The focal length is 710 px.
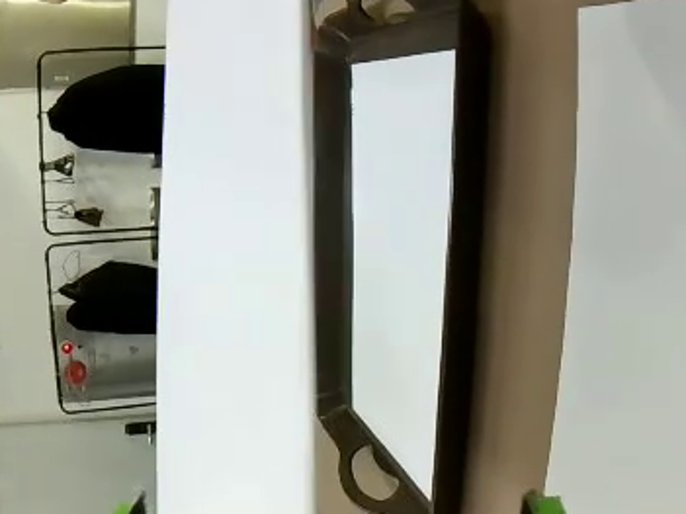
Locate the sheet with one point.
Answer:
(239, 305)

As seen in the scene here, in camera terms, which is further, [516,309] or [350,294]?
[350,294]

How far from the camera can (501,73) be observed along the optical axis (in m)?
0.388

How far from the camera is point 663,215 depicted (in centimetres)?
27.3

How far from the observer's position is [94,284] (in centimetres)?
379.6

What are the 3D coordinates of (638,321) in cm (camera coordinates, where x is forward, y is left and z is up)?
(29.1, -12.9, -2.7)

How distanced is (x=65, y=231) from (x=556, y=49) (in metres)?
3.837

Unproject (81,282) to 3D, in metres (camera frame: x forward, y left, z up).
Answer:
(3.807, 1.479, -0.132)

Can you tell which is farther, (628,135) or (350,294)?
(350,294)

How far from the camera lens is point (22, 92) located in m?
3.599

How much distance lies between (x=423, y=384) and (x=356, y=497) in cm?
13.1

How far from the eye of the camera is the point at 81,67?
11.786 ft

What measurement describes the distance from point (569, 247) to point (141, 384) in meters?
4.057

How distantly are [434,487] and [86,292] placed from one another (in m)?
3.667

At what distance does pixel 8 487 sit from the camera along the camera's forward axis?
3.920 metres

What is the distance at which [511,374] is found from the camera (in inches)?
15.63

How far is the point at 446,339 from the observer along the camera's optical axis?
0.418 meters

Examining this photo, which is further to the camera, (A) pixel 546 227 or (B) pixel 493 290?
(B) pixel 493 290
